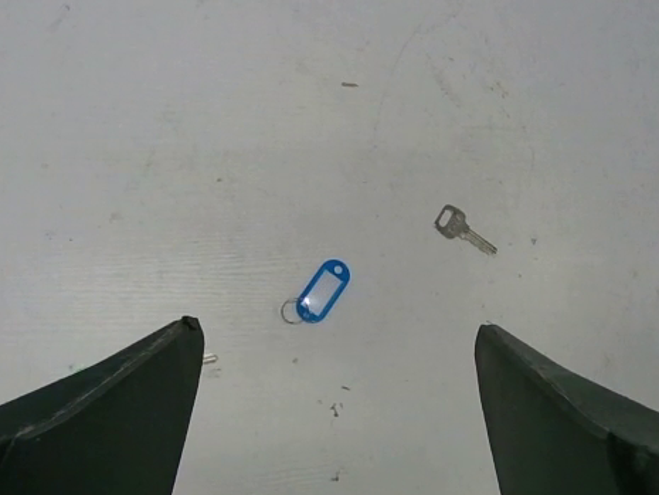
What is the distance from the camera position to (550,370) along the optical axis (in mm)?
104

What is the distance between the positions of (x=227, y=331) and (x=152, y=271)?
0.062 meters

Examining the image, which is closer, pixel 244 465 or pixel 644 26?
pixel 244 465

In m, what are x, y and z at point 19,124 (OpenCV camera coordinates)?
(-0.201, -0.080, 0.371)

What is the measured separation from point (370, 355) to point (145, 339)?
26.8cm

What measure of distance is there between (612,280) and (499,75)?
18.8 cm

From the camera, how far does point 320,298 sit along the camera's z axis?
383mm

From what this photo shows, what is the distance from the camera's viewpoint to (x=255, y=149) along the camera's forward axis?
0.399m

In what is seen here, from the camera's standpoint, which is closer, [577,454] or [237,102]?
[577,454]

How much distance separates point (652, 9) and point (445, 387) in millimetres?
401

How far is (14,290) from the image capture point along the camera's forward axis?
348mm

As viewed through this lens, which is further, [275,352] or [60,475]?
[275,352]

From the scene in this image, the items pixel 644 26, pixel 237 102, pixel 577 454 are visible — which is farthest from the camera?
pixel 644 26

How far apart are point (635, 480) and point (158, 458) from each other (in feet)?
0.310

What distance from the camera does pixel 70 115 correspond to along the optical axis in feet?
1.243

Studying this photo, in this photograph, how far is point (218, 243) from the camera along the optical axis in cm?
37.9

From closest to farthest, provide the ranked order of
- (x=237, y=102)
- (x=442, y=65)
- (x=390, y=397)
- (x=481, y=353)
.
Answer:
(x=481, y=353)
(x=390, y=397)
(x=237, y=102)
(x=442, y=65)

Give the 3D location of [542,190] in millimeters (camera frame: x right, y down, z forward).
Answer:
(169, -45, 438)

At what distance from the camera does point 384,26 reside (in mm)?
442

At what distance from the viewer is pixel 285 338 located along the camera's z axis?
373 millimetres

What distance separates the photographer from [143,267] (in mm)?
366

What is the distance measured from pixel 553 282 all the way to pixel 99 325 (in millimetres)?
325

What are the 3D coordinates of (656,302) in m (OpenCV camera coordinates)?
(0.266, 0.045, 0.437)
